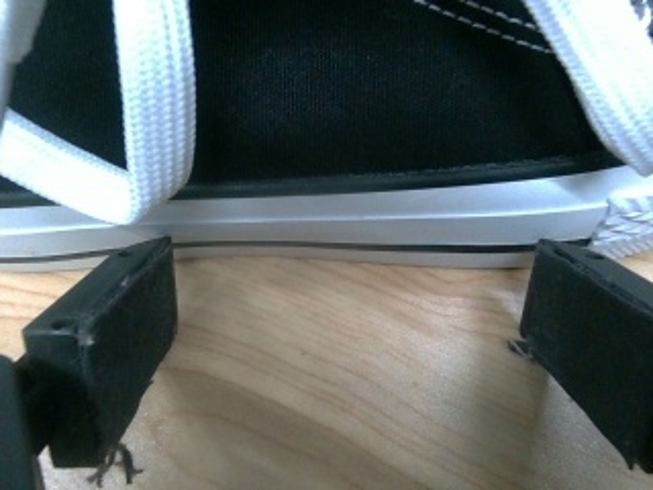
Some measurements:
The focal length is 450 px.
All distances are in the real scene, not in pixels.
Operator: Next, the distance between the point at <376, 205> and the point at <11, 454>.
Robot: 6.7 cm
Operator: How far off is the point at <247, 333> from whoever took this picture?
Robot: 10.1 cm
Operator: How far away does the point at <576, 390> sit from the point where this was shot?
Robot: 7.7 cm
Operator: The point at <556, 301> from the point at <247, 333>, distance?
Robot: 6.3 cm
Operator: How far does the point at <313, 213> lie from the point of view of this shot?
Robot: 8.8 cm
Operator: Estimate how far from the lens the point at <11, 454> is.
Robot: 4.2 cm
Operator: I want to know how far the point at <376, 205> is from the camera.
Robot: 8.7 cm
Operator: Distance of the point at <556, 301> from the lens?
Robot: 8.1 cm
